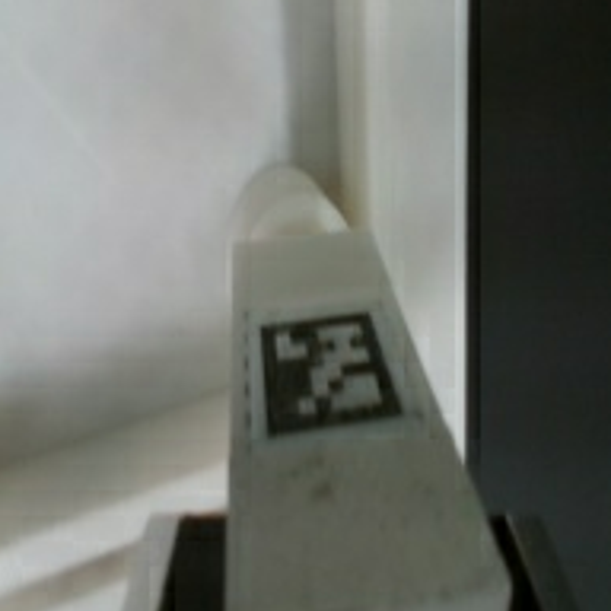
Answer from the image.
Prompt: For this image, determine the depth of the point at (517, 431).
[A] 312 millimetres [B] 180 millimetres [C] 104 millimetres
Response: [B]

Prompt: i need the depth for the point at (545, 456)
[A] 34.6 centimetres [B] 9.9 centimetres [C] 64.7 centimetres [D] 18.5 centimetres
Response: [D]

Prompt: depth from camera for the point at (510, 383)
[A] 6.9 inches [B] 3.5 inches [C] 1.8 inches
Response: [A]

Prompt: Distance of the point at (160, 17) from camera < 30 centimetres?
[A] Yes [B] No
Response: [A]

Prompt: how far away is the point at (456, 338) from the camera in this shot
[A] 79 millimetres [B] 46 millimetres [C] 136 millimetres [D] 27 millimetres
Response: [C]

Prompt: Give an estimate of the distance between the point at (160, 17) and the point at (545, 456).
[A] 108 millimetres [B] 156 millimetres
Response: [B]

